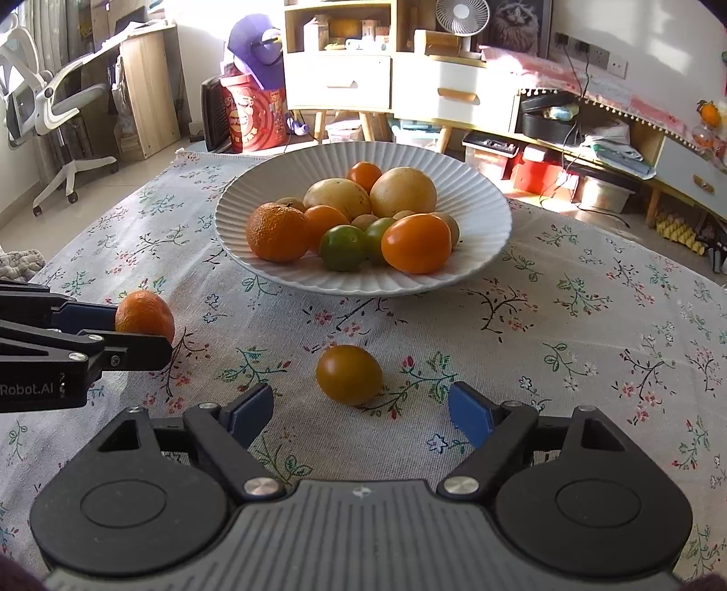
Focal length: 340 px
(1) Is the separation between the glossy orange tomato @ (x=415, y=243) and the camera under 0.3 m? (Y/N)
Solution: Y
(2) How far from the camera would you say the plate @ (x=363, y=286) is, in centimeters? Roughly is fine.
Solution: 17 cm
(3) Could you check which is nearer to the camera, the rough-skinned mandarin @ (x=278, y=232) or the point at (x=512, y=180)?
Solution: the rough-skinned mandarin @ (x=278, y=232)
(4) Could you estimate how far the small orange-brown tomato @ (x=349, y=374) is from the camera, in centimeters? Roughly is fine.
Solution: 15 cm
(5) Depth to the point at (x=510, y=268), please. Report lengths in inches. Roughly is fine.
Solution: 9 in
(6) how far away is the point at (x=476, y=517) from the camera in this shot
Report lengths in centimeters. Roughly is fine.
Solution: 5 cm
